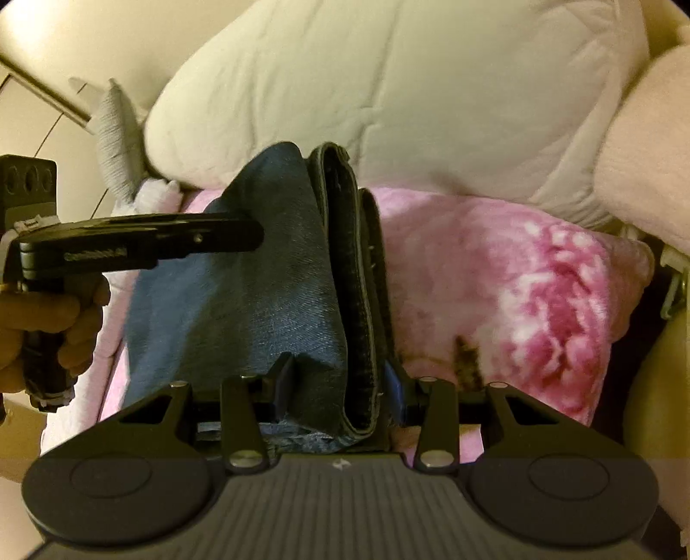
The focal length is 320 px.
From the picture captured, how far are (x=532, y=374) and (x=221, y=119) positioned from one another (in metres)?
0.565

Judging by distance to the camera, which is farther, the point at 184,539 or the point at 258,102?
the point at 258,102

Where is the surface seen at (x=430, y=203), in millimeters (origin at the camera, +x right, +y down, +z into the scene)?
(103, -104, 342)

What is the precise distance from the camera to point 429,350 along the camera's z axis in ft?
0.891

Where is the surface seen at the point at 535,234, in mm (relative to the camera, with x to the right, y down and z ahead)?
(190, -58, 264)

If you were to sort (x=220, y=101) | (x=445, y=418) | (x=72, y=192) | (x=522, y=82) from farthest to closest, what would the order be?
(x=72, y=192), (x=220, y=101), (x=522, y=82), (x=445, y=418)

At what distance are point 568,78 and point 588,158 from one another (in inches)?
2.98

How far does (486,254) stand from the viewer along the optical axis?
11.07 inches

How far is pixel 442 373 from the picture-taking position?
0.256 m

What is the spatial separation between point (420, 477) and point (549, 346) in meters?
0.218

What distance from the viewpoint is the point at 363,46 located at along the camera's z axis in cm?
24.7

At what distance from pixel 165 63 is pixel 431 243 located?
3.312ft

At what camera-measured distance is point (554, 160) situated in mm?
241

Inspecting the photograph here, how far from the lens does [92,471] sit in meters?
0.042

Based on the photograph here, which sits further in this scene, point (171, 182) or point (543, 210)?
point (171, 182)

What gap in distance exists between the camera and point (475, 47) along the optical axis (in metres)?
0.193

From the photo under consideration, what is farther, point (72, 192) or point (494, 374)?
point (72, 192)

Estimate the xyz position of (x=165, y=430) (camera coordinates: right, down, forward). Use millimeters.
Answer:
(-41, 32, 62)

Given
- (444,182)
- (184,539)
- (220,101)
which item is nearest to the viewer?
(184,539)

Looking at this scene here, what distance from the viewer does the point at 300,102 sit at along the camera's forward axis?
0.349 meters

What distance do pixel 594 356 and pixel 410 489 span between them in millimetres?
219

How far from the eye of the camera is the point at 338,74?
28.9cm

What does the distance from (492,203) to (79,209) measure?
2.149 m
